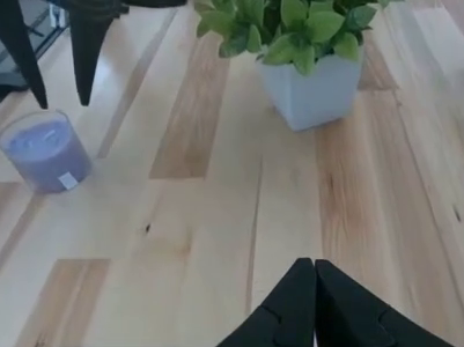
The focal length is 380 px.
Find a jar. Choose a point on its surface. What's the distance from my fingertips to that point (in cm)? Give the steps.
Where the fingertips would meet: pixel (314, 275), depth ~ 10.9 cm
Jar: pixel (45, 150), depth ~ 27.5 cm
Ahead = object depth - fingertip depth = 27.5 - 10.9 = 16.6 cm
Right of the fingertips ~ -18.1 cm
Down from the fingertips ~ -6.3 cm
Total distance = sqrt(ahead**2 + right**2 + down**2) = sqrt(16.6**2 + (-18.1)**2 + (-6.3)**2) = 25.4 cm
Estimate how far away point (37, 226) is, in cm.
27.2
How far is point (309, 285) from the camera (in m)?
0.086
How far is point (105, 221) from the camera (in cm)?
27.3
